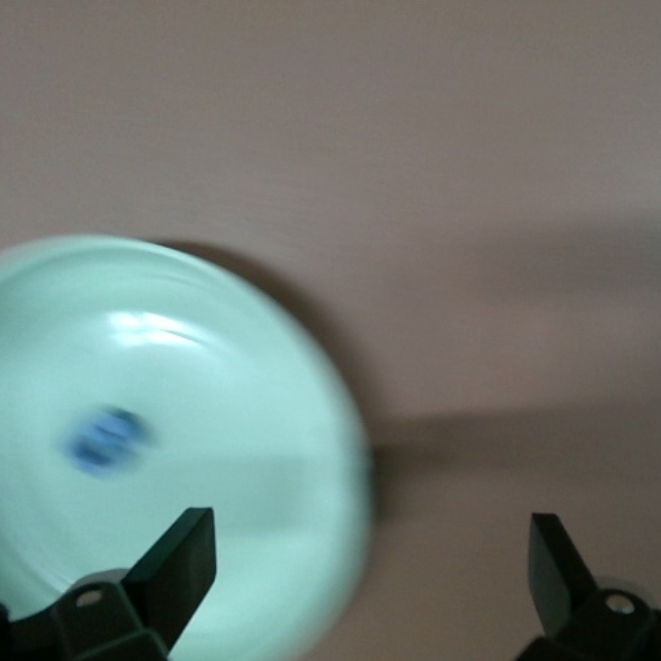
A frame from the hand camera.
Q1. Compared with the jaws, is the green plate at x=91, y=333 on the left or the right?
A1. Left

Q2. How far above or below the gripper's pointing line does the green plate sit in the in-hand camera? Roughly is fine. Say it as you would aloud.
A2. Six centimetres up

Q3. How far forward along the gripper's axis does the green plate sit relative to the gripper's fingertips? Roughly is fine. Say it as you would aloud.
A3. Seven centimetres

